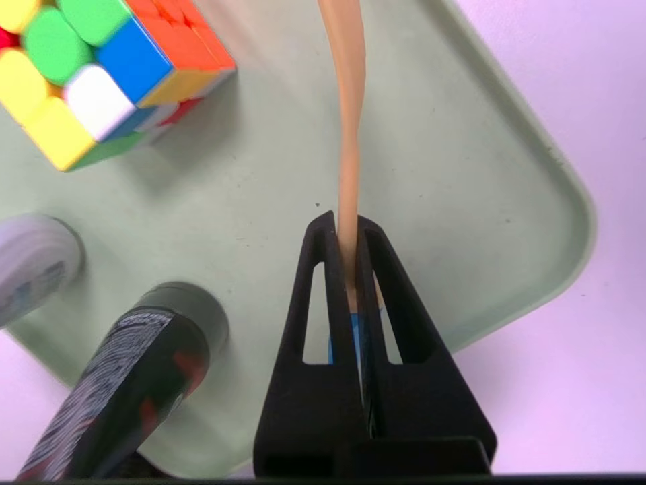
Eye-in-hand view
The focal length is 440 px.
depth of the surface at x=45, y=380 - 26.5 cm
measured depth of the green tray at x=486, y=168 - 17.2 cm
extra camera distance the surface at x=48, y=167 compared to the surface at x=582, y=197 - 3.6 cm
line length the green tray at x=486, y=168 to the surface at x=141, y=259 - 16.5 cm
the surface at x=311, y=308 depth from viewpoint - 20.7 cm
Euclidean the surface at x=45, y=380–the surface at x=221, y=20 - 24.1 cm
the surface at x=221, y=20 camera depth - 16.5 cm
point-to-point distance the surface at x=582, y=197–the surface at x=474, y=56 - 6.7 cm
